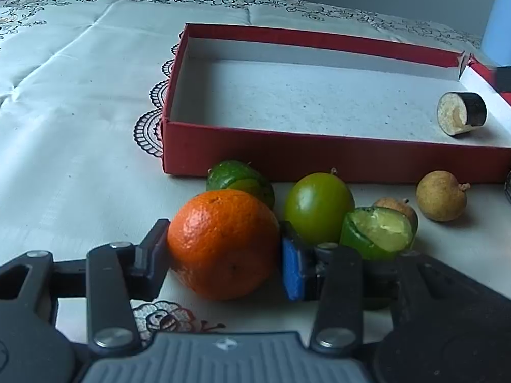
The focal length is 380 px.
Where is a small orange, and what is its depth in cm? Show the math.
Position in the image: (223, 235)
Endpoints: (171, 252), (279, 235)
Span in the image = √((279 - 171)² + (252 - 235)²) = 109 px
Real span ≈ 3.9 cm
Distance from the camera = focal length × real span / span in the image = 380 × 3.9 / 109 = 13.6 cm
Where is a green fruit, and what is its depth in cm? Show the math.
Position in the image: (237, 175)
Endpoints: (208, 171), (273, 190)
Span in the image = √((273 - 208)² + (190 - 171)²) = 68 px
Real span ≈ 3.2 cm
Distance from the camera = focal length × real span / span in the image = 380 × 3.2 / 68 = 17.9 cm
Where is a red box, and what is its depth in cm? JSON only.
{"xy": [364, 120], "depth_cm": 28.5}
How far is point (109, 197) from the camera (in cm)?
19.3
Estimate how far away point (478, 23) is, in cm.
100.2
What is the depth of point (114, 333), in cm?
6.3
